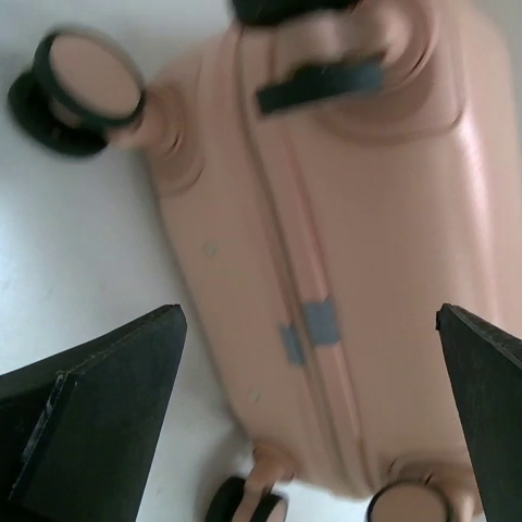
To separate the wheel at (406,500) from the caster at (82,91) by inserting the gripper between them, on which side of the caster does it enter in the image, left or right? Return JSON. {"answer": "right"}
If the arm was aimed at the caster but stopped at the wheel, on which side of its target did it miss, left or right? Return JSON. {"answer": "right"}
